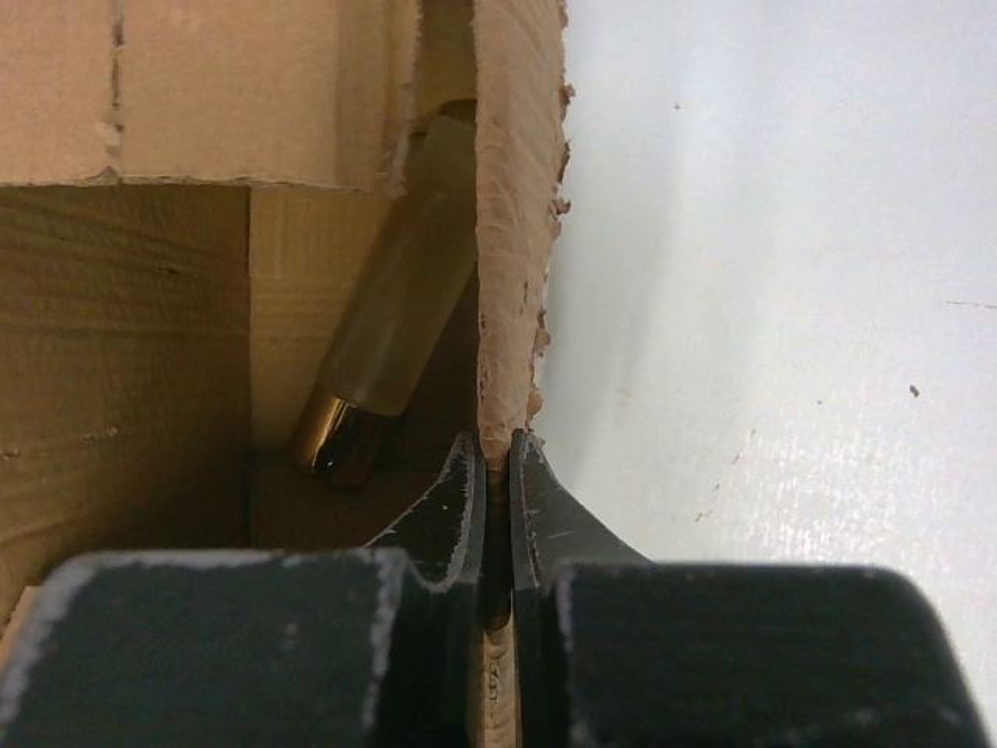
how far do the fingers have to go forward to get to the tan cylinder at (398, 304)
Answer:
roughly 9.8 cm
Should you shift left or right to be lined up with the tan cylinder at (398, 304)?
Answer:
left
